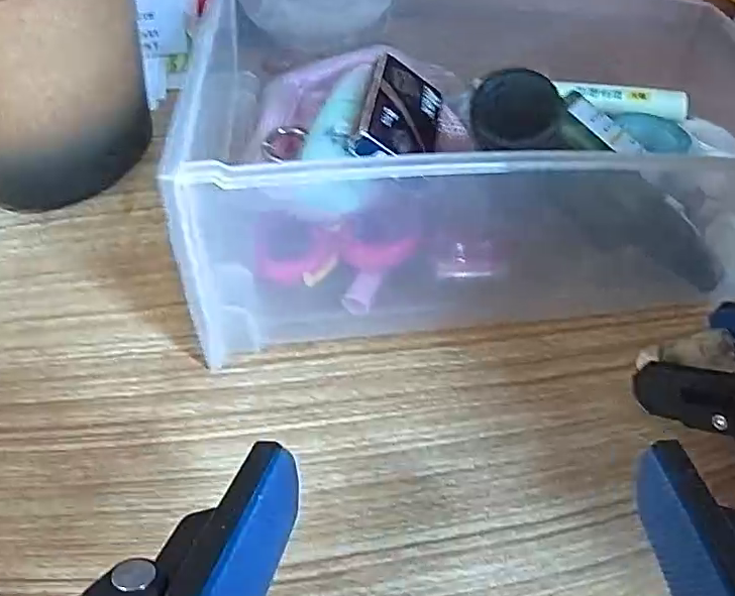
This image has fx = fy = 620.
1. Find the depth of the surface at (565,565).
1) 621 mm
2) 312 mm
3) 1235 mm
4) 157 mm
4) 157 mm
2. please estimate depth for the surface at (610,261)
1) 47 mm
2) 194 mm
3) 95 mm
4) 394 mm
2) 194 mm
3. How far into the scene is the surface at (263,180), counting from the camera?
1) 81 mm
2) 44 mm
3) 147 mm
3) 147 mm
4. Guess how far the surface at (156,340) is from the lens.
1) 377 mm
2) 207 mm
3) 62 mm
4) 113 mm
2) 207 mm
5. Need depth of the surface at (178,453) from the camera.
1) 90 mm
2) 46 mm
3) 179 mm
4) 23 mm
3) 179 mm
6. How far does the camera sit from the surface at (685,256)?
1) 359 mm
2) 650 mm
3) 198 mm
3) 198 mm
